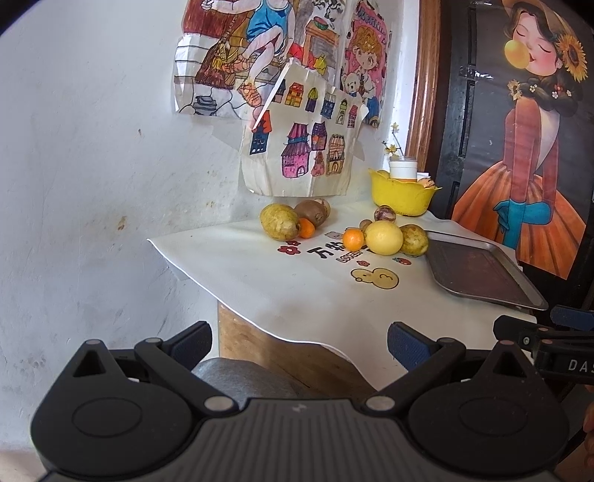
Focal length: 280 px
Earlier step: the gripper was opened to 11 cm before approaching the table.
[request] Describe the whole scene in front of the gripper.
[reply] A table with a white cover stands in the corner of a room, holding a group of round fruits, a yellow container and a metal tray. Colorful drawings hang on the pale wall behind it, and a large picture of a person in an orange skirt is on the dark surface to the right. The black gripper fills the bottom of the view.
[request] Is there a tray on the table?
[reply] Yes, there is a metal tray on the table.
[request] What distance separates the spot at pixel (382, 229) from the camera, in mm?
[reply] 398mm
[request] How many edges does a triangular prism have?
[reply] A triangular prism has nine edges.
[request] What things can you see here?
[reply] I can see yellow, orange and brown fruits, a metal tray, a yellow container with a white cup in it, a covered table, wall pictures, a bag or cloth with houses drawn on it, and a black gripper.
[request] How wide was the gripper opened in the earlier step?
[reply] 11 cm
